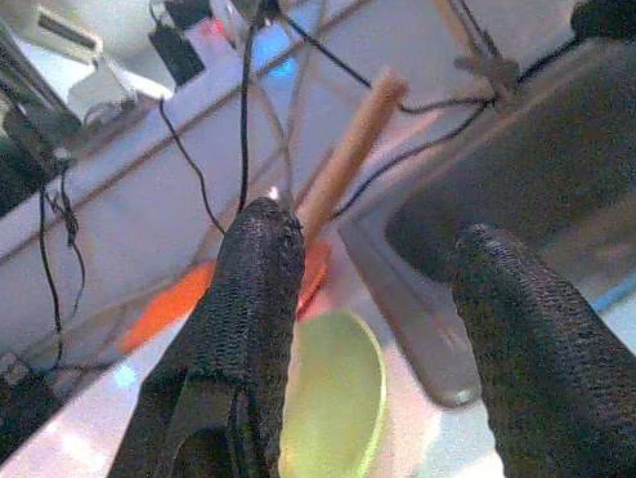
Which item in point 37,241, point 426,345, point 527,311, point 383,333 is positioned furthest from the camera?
point 37,241

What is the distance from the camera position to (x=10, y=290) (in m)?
0.650

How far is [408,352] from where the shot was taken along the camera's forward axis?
25.5 centimetres

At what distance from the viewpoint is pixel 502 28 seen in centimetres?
63.5

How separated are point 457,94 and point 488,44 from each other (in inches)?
2.92

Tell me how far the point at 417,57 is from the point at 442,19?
0.176 feet

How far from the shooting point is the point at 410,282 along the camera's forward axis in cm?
33.9

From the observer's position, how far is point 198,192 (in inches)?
24.75

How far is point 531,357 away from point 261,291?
3.8 centimetres

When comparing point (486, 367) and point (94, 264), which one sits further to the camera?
point (94, 264)

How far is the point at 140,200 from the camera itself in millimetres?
631

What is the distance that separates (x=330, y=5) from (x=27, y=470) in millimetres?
534

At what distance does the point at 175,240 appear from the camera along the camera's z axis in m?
0.639

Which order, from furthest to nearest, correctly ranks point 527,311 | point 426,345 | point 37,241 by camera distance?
point 37,241, point 426,345, point 527,311

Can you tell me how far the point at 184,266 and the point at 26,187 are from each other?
0.768ft

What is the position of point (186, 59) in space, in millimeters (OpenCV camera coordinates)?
(-168, -228, 662)

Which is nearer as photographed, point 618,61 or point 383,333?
point 383,333

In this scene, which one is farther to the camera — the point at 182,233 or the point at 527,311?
the point at 182,233

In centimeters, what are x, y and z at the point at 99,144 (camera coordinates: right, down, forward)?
(-24.9, -10.7, 59.9)

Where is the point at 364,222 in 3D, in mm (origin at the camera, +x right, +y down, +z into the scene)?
(50, -17, 549)

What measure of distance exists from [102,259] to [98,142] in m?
0.145

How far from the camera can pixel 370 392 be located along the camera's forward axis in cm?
22.6

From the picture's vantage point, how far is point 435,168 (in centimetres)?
57.1
